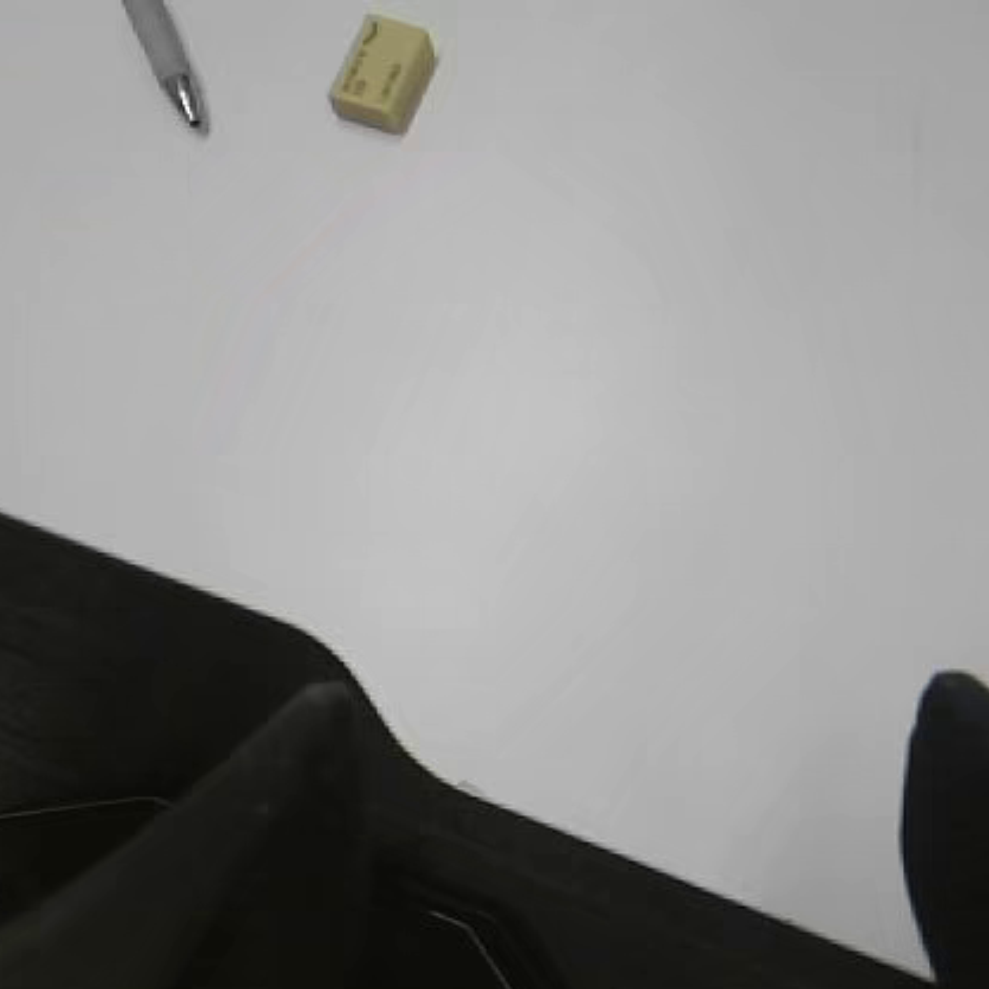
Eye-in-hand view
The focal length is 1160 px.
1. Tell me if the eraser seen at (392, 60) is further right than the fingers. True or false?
False
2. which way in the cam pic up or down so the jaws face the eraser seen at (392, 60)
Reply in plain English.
Up, in the camera frame.
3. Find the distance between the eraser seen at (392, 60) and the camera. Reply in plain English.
Around 36.1 cm.
